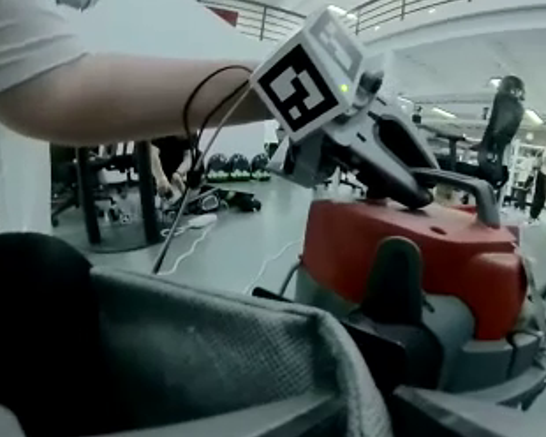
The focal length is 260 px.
From the viewpoint of this photo, the red cleaner at pixel (451, 263) is 14 centimetres away.
From the viewpoint of this photo, the point at (502, 333) is 13 centimetres away.
From the viewpoint of this photo, the point at (416, 325) is 13 centimetres away.
From the viewpoint of this photo, the point at (298, 36) is 18 centimetres away.
From the viewpoint of this photo, the point at (131, 256) is 138 centimetres away.
From the viewpoint of this photo, the point at (247, 154) is 454 centimetres away.
From the lens, the point at (312, 254) is about 23 centimetres away.
Judging by eye, the point at (296, 46) is 18 centimetres from the camera.
